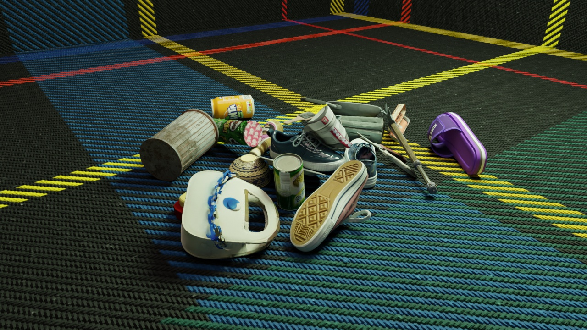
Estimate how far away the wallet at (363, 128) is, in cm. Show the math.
Edges: (337, 117), (383, 120)
Actual span across the view ≈ 13.6 cm
Span in the image = sqrt((383 - 337)^2 + (120 - 117)^2) = 46 px
Focal length ≈ 420 px
Distance = focal length * actual span / span in the image = 420 * 13.6 / 46 = 124.2 cm
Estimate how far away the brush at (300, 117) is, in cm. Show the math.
Edges: (283, 122), (314, 115)
Actual span across the view ≈ 11.0 cm
Span in the image = sqrt((314 - 283)^2 + (122 - 115)^2) = 32 px
Distance = focal length * actual span / span in the image = 420 * 11.0 / 32 = 144.4 cm
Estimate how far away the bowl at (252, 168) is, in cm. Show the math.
Edges: (231, 162), (269, 180)
Actual span across the view ≈ 10.9 cm
Span in the image = sqrt((269 - 231)^2 + (180 - 162)^2) = 42 px
Distance = focal length * actual span / span in the image = 420 * 10.9 / 42 = 109.0 cm
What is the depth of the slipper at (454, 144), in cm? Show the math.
Edges: (430, 125), (486, 161)
Actual span across the view ≈ 18.8 cm
Span in the image = sqrt((486 - 430)^2 + (161 - 125)^2) = 67 px
Distance = focal length * actual span / span in the image = 420 * 18.8 / 67 = 117.9 cm
